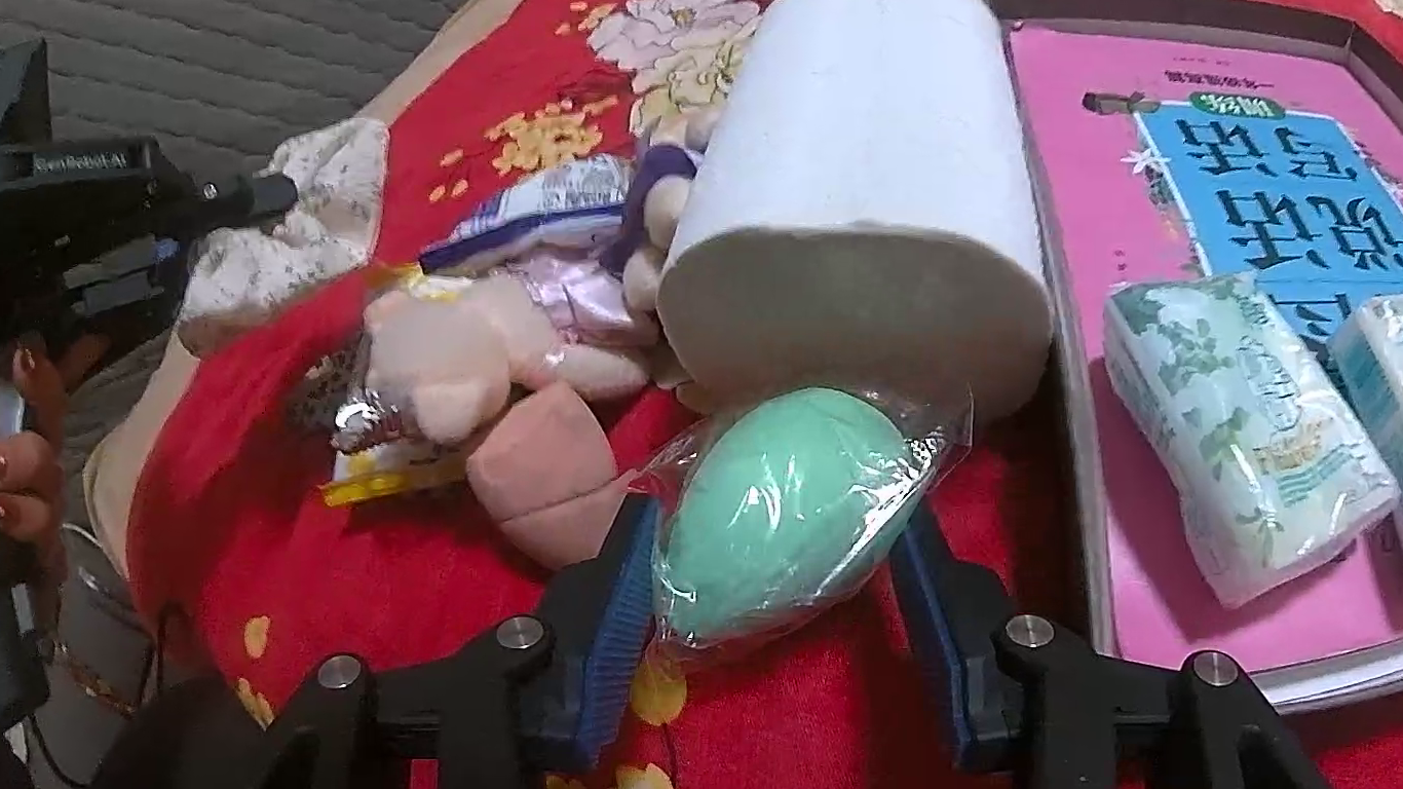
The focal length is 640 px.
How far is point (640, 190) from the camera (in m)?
0.183
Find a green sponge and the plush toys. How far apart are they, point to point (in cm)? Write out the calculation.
Green sponge: pixel (783, 522), depth ≈ 10.9 cm
Plush toys: pixel (464, 378), depth ≈ 14.9 cm
Offset in the image plane ≈ 8.5 cm
Depth offset = 14.9 - 10.9 = 4.0 cm
Total distance = sqrt(offset in the image plane^2 + depth offset^2) = sqrt(8.5^2 + 4.0^2) = 9.4 cm
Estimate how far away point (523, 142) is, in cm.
34.1
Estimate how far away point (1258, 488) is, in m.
0.096
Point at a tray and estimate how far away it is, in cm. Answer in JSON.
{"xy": [1151, 242], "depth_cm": 17.8}
